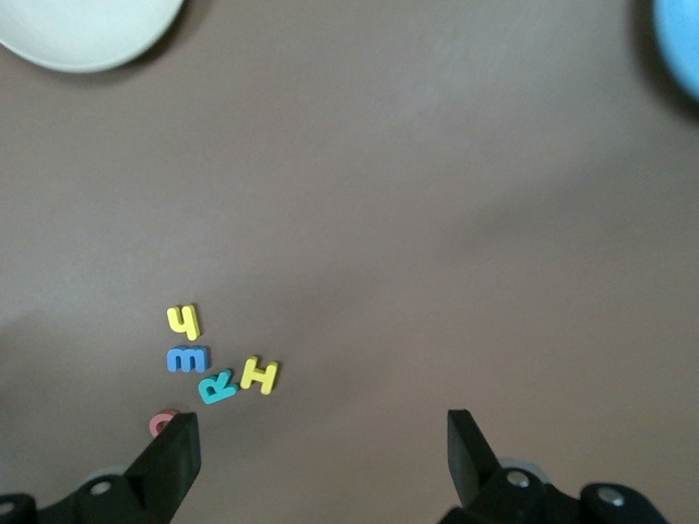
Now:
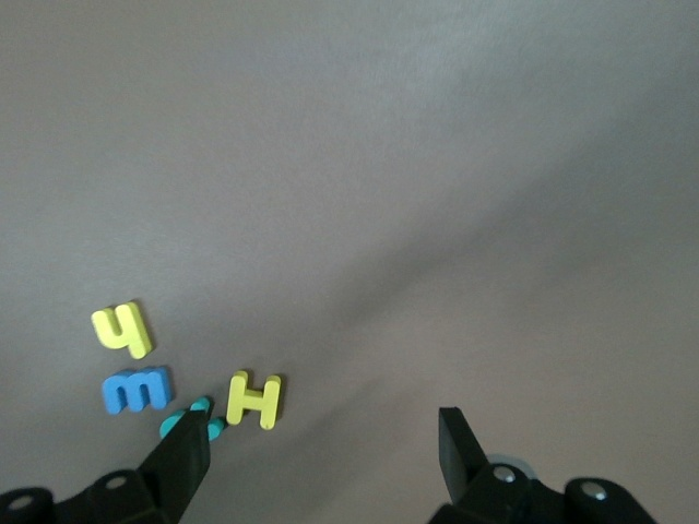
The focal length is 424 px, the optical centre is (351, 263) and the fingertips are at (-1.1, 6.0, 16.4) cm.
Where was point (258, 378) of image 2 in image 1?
[264, 362]
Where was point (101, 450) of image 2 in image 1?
[161, 391]
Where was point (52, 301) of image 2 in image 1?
[144, 298]
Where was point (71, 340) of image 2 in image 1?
[152, 323]
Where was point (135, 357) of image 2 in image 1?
[190, 339]
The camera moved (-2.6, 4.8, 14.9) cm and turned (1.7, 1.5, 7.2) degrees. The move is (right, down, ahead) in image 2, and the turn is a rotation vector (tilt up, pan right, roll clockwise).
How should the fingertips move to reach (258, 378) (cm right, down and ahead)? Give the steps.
Same point in image 1: (264, 362)
Lens distortion: small
Without the rotation = (264, 362) rotated by (-1.7, -1.5, -7.2) degrees = (266, 387)
Shift in y = 387 - 378 = 9 px, too small to triangulate
Estimated depth: about 25.9 cm
Right of the camera = (x - centre x) * depth / focal length = (258 - 351) * 25.9 / 424 = -5.7 cm
Down from the camera = (y - centre y) * depth / focal length = (378 - 263) * 25.9 / 424 = 7.0 cm
From the fingertips = (right, down, depth) - fingertips = (-5.7, 7.0, 25.9) - (-1.1, 6.0, 16.4) = (-4.6, 1.0, 9.5) cm
Between the fingers? no
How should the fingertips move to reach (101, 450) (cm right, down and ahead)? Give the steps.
Same point in image 1: (161, 391)
Lens distortion: small
Without the rotation = (161, 391) rotated by (-1.7, -1.5, -7.2) degrees = (164, 431)
Shift in x = 164 - 101 = 63 px
Pixels from centre = 164 - 351 = -187 px
Depth = (focal length * move right - pixels from centre * move ahead) / shift = (424 * (-2.6) - (-187) * 14.9) / 63 = (-1102.4 - (-2786.3)) / 63 = 1683.9 / 63 = 26.7 cm
Right of the camera: about -16.0 cm
Down from the camera: about 12.0 cm
From the fingertips = (right, down, depth) - fingertips = (-16.0, 12.0, 26.7) - (-1.1, 6.0, 16.4) = (-14.9, 6.0, 10.3) cm
Between the fingers? no
